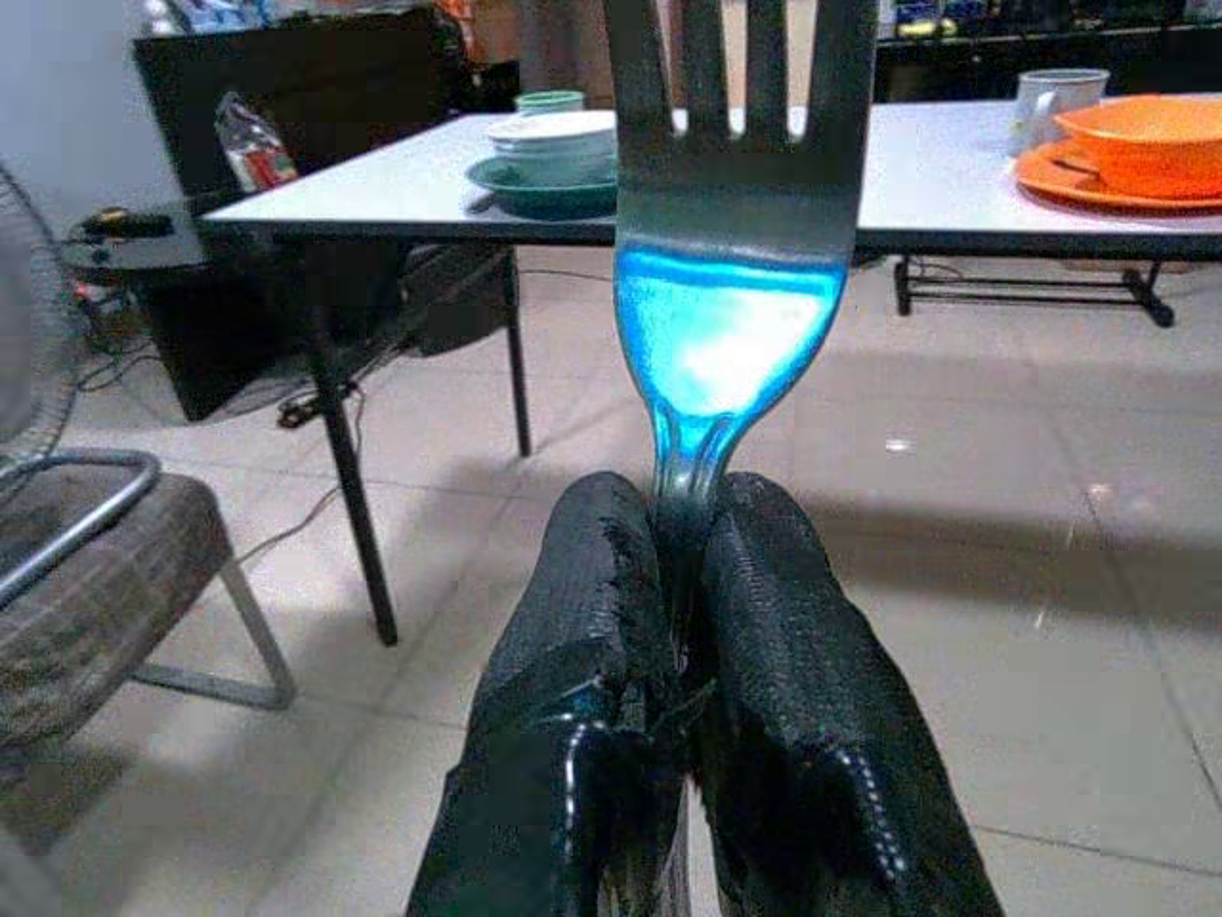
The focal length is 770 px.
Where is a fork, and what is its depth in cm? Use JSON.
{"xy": [736, 220], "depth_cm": 10.9}
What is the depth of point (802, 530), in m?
0.084
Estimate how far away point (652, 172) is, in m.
0.114
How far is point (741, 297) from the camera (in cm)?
10.7
